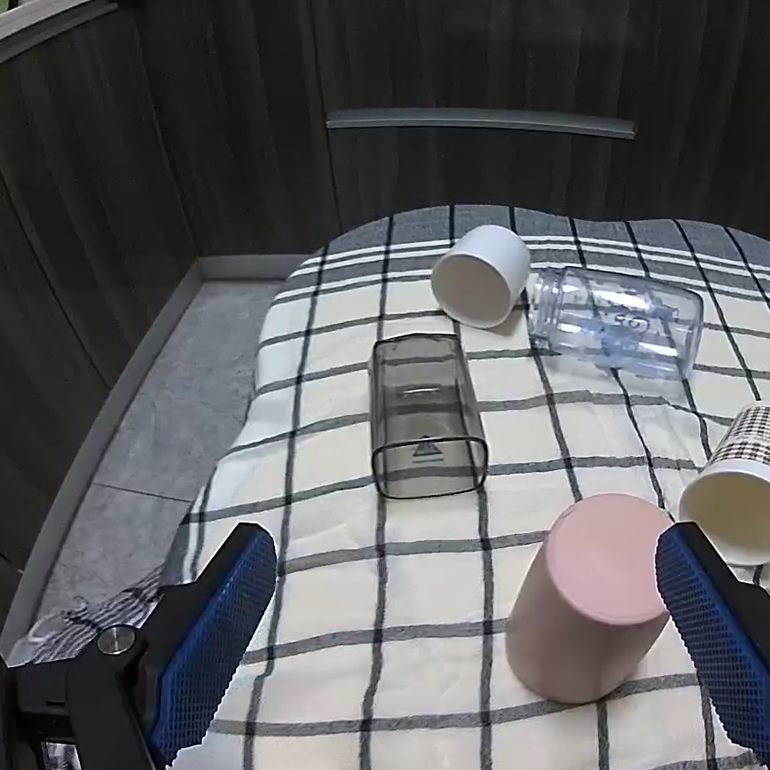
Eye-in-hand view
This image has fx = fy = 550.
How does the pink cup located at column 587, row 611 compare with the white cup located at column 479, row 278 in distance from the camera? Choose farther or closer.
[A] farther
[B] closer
B
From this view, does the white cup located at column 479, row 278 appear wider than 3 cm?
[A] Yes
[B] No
A
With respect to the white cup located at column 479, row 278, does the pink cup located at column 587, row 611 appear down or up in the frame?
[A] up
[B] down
B
